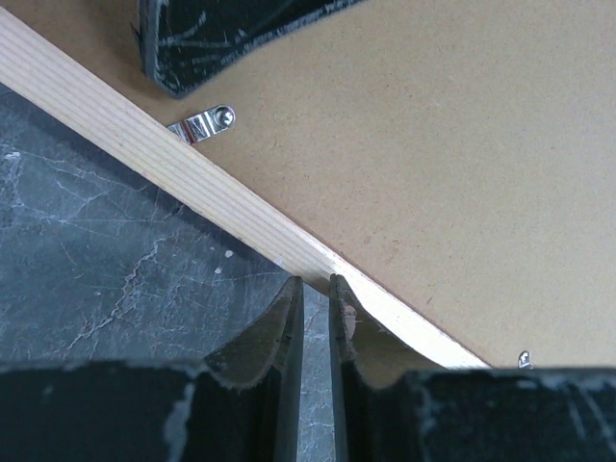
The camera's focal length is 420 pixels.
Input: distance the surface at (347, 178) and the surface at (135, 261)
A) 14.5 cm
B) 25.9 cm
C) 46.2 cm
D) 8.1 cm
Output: D) 8.1 cm
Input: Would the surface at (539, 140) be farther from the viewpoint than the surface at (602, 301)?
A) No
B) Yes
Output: A) No
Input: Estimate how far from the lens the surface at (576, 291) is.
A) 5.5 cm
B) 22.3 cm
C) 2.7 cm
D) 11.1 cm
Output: B) 22.3 cm
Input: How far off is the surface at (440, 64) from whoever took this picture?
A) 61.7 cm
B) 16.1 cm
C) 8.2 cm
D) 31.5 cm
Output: B) 16.1 cm
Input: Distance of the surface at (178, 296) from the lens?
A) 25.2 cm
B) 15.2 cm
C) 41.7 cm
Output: B) 15.2 cm
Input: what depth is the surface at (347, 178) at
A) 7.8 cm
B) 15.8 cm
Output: B) 15.8 cm
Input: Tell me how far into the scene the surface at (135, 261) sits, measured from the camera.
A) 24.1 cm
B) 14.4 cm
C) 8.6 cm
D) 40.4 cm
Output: B) 14.4 cm
